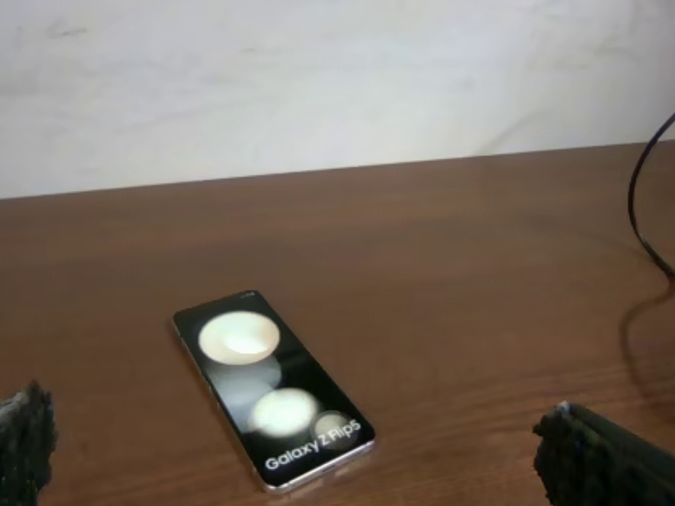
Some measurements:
(1) What's the distance from my viewpoint to the surface at (330, 227)? Answer in cm. A rough figure will do. Say it as you would aloud.
Solution: Fifty-two centimetres
(2) What's the distance from my viewpoint to the white wall located at (273, 60)? Answer in cm. A rough figure will do. Say it as you would aloud.
Solution: Fifty-six centimetres
(3) What's the distance from my viewpoint to the surface at (352, 261)? Answer in cm. A rough figure will do. Say it as you would aloud.
Solution: Forty-seven centimetres
(4) What's the distance from my viewpoint to the surface at (361, 213)? Answer in cm. A rough figure will do. Say it as you would aloud.
Solution: Fifty-five centimetres
(5) What's the distance from my viewpoint to the surface at (375, 193)? Answer in cm. A rough figure will do. Say it as you would aloud.
Solution: Sixty centimetres
(6) What's the distance from my viewpoint to the surface at (654, 354)? Answer in cm. A rough figure will do. Say it as you would aloud.
Solution: Thirty-eight centimetres
